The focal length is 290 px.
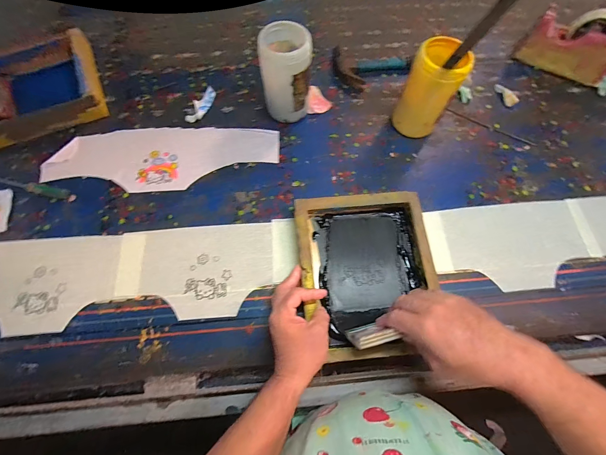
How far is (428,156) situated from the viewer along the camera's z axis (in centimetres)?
61.3

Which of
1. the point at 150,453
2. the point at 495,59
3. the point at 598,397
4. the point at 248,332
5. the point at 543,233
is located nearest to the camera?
the point at 598,397

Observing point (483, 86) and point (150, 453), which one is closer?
point (483, 86)

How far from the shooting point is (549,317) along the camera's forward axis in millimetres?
499

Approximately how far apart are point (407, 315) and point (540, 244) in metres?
0.36

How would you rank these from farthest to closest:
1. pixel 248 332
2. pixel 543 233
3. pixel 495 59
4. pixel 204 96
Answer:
1. pixel 495 59
2. pixel 204 96
3. pixel 543 233
4. pixel 248 332

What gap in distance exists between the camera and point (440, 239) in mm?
545

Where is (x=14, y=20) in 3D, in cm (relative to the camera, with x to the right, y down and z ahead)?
(-68.6, -49.1, 68.4)

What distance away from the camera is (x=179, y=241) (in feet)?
1.73

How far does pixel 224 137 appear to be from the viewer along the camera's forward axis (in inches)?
23.88

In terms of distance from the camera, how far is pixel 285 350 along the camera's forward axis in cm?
39.2

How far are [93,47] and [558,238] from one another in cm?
109.9

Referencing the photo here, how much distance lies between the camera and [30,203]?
1.796 ft

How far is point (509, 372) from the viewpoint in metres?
0.30

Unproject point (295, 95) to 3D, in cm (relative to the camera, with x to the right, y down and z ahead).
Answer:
(-1.6, -25.7, 56.2)

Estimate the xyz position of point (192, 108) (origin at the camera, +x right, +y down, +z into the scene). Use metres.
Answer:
(-0.249, -0.267, 0.645)

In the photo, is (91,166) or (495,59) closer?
(91,166)

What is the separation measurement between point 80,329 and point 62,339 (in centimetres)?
2.9

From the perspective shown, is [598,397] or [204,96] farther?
[204,96]

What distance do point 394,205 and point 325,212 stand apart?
12.7 cm

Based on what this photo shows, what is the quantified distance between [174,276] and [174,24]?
0.66m

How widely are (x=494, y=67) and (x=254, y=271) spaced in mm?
756

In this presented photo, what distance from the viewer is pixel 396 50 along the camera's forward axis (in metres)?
0.73
